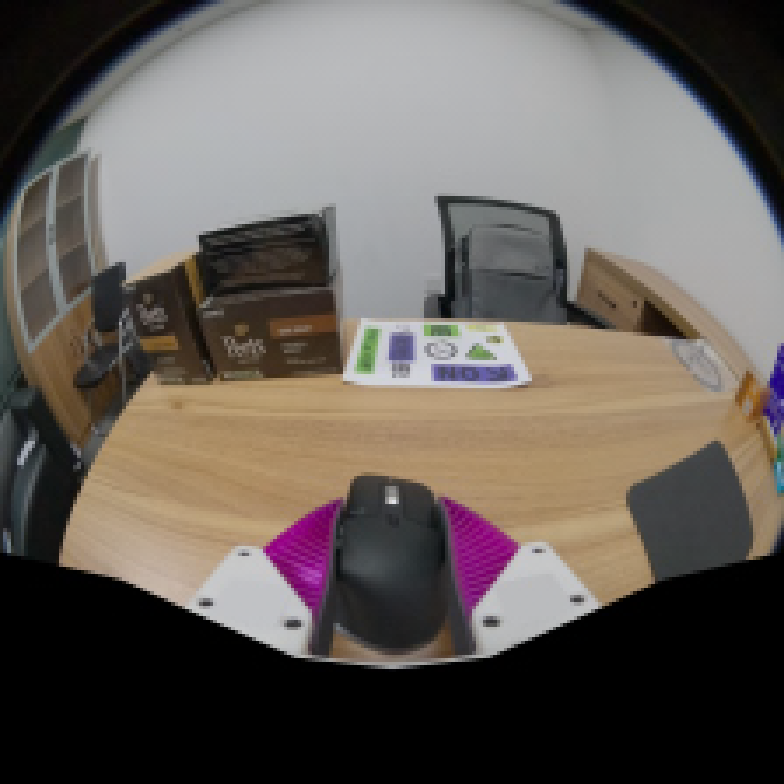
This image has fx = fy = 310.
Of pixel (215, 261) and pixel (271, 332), pixel (215, 261) is higher.
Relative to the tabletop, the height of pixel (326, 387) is 0 inches.
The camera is 8 inches above the tabletop.
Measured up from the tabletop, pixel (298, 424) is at 0 inches.
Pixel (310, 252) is 5 inches above the tabletop.
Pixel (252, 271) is 5 inches above the tabletop.
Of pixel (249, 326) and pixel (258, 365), pixel (258, 365) is lower.
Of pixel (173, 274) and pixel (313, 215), pixel (313, 215) is higher.
